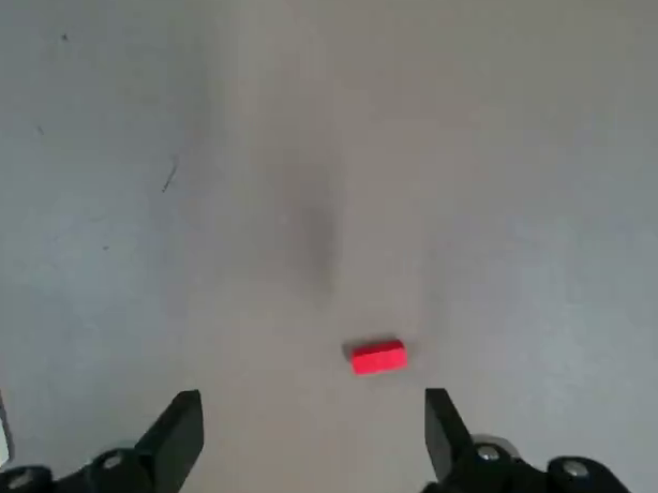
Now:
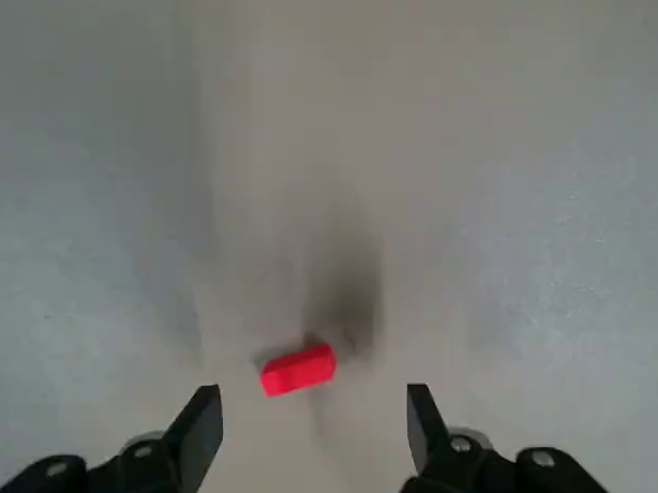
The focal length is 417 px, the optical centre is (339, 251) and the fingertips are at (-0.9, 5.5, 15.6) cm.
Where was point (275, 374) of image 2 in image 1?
[362, 358]
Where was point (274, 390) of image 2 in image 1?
[361, 370]
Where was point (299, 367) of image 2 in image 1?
[380, 354]
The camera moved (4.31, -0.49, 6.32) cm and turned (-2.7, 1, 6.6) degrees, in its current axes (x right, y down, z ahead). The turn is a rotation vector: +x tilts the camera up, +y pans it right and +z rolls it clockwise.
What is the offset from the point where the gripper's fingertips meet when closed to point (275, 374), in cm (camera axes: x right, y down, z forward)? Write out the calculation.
In image 1: (362, 358)
Lens distortion: small
Corrected for the turn = (362, 358) rotated by (2.7, -1, -6.6) degrees = (365, 334)
Shift in x = 365 − 275 = 90 px
Pixels from centre = 365 − 339 = 26 px
Depth = (focal length × move right − pixels from centre × move ahead) ÷ shift = (417 × 4.31 − 26 × 6.32) ÷ 90 = (1797.27 − 164.32) ÷ 90 = 1632.95 ÷ 90 = 18.1 cm
Right of the camera = (x − centre x) × depth ÷ focal length = (275 − 339) × 18.1 ÷ 417 = -2.8 cm
Down from the camera = (y − centre y) × depth ÷ focal length = (374 − 251) × 18.1 ÷ 417 = 5.3 cm
Offset = (right, down, depth) − fingertips = (-2.8, 5.3, 18.1) − (-0.9, 5.5, 15.6) = (-1.9, -0.2, 2.5) cm
Between the fingers? no
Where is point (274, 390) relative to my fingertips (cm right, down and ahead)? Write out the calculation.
In image 1: (361, 370)
Lens distortion: small
Corrected for the turn = (361, 370) rotated by (2.7, -1, -6.6) degrees = (366, 346)
Shift in x = 366 − 274 = 92 px
Pixels from centre = 366 − 339 = 27 px
Depth = (focal length × move right − pixels from centre × move ahead) ÷ shift = (417 × 4.31 − 27 × 6.32) ÷ 92 = (1797.27 − 170.64) ÷ 92 = 1626.63 ÷ 92 = 17.7 cm
Right of the camera = (x − centre x) × depth ÷ focal length = (274 − 339) × 17.7 ÷ 417 = -2.8 cm
Down from the camera = (y − centre y) × depth ÷ focal length = (390 − 251) × 17.7 ÷ 417 = 5.9 cm
Offset = (right, down, depth) − fingertips = (-2.8, 5.9, 17.7) − (-0.9, 5.5, 15.6) = (-1.9, 0.4, 2.1) cm
Between the fingers? no
